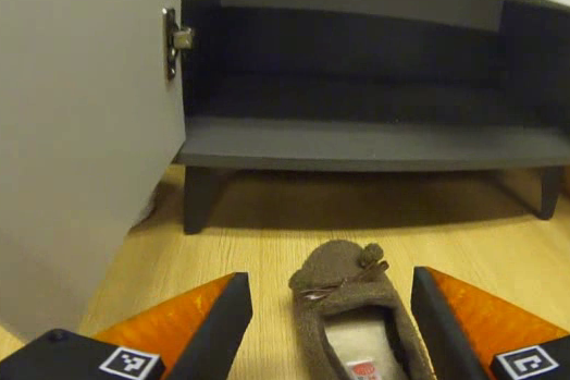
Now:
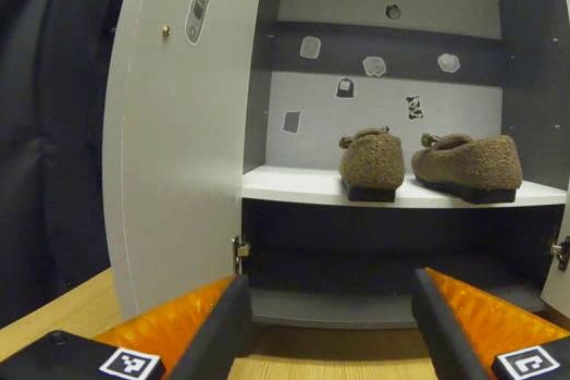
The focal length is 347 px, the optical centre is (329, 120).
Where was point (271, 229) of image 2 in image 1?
[231, 52]
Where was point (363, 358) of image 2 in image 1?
[357, 220]
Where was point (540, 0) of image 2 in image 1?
out of view
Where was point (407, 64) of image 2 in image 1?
out of view
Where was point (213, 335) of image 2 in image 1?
on the gripper
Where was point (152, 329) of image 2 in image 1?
on the gripper
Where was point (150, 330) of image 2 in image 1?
on the gripper
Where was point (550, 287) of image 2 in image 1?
out of view
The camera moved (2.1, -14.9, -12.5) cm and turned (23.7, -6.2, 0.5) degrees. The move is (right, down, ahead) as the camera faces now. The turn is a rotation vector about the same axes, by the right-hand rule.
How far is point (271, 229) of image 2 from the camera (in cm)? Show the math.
Match in image 1: (231, 52)
Lens distortion: too large to triangulate
Depth: about 67.9 cm
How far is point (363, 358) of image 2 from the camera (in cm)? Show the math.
Match in image 1: (357, 220)
Lens distortion: too large to triangulate
Depth: about 45.0 cm
